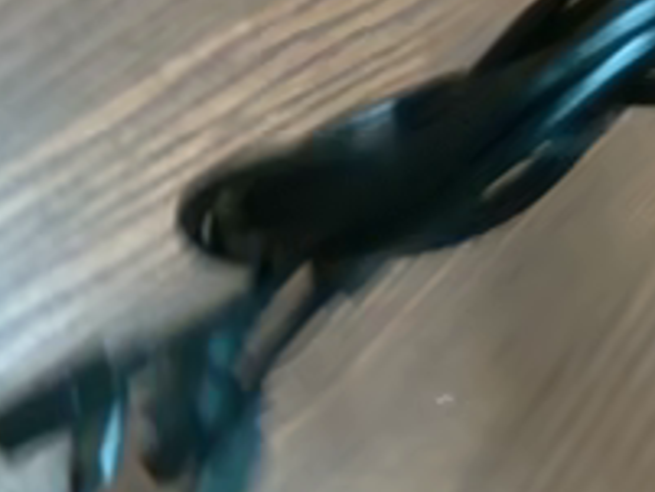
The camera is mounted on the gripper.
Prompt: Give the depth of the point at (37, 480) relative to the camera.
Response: 301 mm.

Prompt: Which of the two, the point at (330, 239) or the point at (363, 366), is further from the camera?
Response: The point at (363, 366).

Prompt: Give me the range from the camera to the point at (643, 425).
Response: 382 mm.

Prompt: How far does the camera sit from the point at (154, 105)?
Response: 343 mm.

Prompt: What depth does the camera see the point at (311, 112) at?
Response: 364 mm.

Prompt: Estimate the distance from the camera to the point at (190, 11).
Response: 357 mm.

